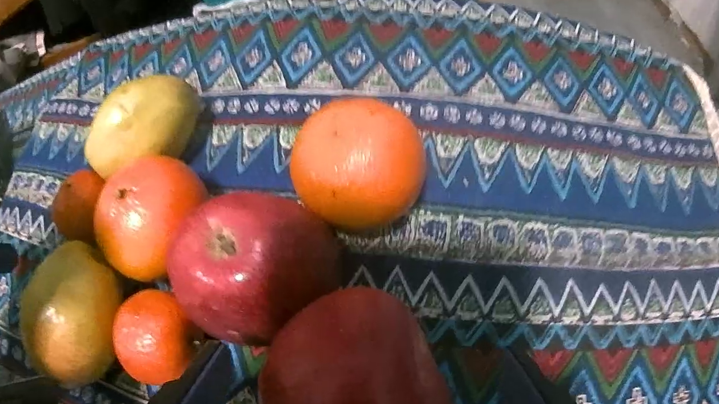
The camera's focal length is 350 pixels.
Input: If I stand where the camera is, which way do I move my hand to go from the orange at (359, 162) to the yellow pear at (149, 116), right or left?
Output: left
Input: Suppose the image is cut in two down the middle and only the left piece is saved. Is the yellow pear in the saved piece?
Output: yes
